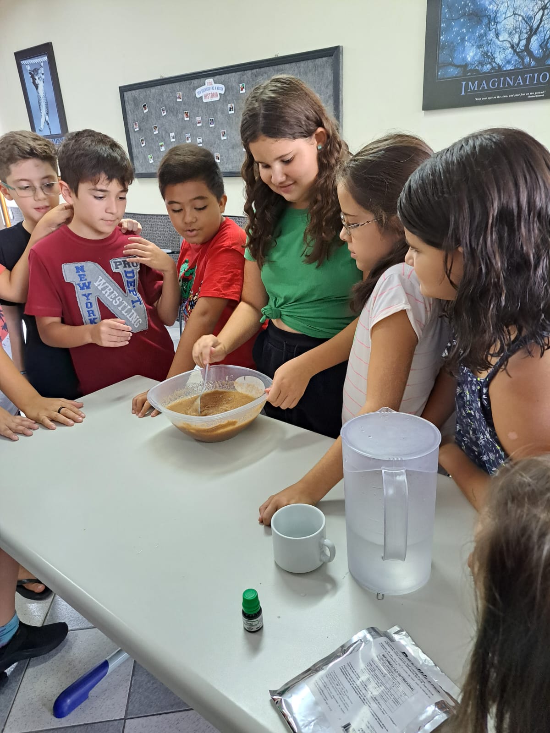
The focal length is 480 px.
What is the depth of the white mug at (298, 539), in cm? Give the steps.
Opposite edges: (302, 503), (302, 574)
True size ≈ 9.9 cm
Size in the image = 574 - 503 = 71 px
Distance = focal length × true size / size in the image = 480 × 9.9 / 71 = 66.9 cm
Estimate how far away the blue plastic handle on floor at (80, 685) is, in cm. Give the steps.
Opposite edges: (52, 713), (109, 665)
True size ≈ 19.1 cm
Size in the image = √((109 - 52)² + (713 - 665)²) = 75 px
Distance = focal length × true size / size in the image = 480 × 19.1 / 75 = 122.2 cm
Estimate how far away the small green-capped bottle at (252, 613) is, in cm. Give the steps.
Opposite edges: (249, 588), (254, 633)
True size ≈ 5.4 cm
Size in the image = √((254 - 249)² + (633 - 588)²) = 45 px
Distance = focal length × true size / size in the image = 480 × 5.4 / 45 = 57.6 cm
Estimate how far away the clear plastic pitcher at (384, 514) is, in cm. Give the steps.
Opposite edges: (385, 407), (395, 596)
True size ≈ 24.8 cm
Size in the image = √((395 - 385)² + (596 - 407)²) = 189 px
Distance = focal length × true size / size in the image = 480 × 24.8 / 189 = 63.0 cm
